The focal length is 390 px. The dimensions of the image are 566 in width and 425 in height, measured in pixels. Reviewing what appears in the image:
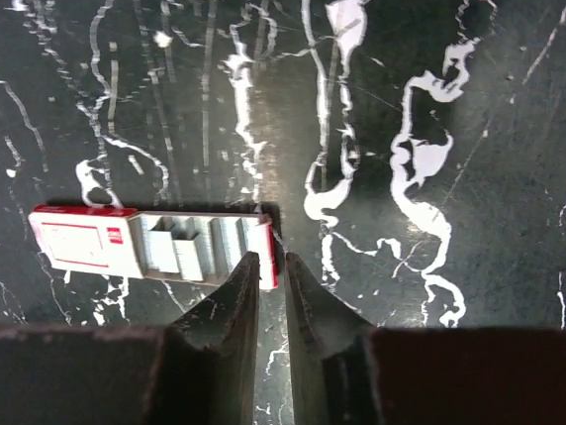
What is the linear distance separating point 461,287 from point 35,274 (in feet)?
0.88

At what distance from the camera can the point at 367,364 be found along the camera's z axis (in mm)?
35

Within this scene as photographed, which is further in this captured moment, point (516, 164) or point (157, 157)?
point (157, 157)

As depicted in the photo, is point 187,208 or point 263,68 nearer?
point 263,68

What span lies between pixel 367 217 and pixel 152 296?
0.14 m

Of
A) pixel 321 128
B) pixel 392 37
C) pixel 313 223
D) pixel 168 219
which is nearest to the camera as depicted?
pixel 392 37

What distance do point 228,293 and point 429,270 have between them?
0.12 meters

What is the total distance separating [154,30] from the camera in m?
0.17

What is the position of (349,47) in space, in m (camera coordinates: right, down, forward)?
(0.026, -0.064, 0.149)

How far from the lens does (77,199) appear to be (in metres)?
0.22

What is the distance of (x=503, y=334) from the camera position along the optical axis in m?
0.03

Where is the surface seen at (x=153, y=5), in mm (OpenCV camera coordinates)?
(-55, -88, 163)

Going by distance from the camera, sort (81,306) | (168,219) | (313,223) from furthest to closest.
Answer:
(81,306) > (168,219) > (313,223)

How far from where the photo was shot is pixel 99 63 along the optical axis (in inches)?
7.15

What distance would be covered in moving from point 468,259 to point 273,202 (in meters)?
0.09

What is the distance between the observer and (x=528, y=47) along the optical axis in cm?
13.4

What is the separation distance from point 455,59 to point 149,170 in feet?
0.49

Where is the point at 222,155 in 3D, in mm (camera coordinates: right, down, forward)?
(-29, -27, 184)

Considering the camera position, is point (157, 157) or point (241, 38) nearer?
point (241, 38)

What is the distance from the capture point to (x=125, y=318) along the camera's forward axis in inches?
10.16

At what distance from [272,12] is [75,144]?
0.13 meters

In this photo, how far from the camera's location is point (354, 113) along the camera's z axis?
0.16 m

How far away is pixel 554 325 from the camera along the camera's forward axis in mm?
176
